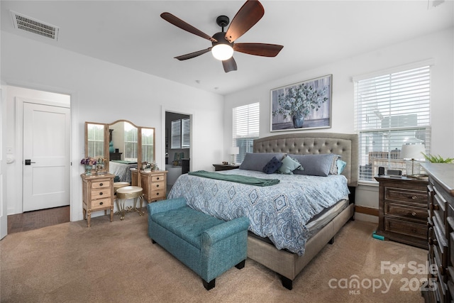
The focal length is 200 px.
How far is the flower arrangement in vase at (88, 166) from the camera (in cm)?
326.2
